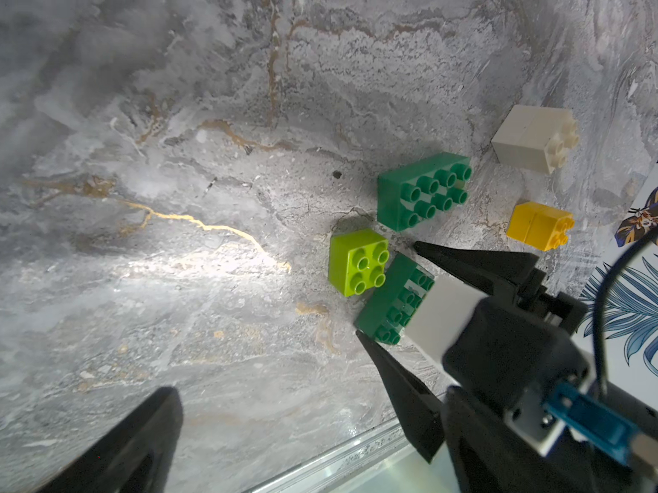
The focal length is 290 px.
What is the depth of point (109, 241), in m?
0.116
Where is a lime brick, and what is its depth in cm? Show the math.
Pixel: (359, 254)
Endpoints: (328, 267), (388, 257)
Size in the image = √((388 − 328)² + (267 − 257)²) = 61 px
Actual size ≈ 3.7 cm
Depth = focal length × actual size ÷ size in the image = 290 × 3.7 ÷ 61 = 17.6 cm
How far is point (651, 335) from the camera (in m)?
0.555
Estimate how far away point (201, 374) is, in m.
0.166
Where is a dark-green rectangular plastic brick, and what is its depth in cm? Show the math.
Pixel: (388, 311)
Endpoints: (372, 338), (417, 264)
Size in the image = √((417 − 372)² + (338 − 264)²) = 87 px
Actual size ≈ 5.9 cm
Depth = focal length × actual size ÷ size in the image = 290 × 5.9 ÷ 87 = 19.7 cm
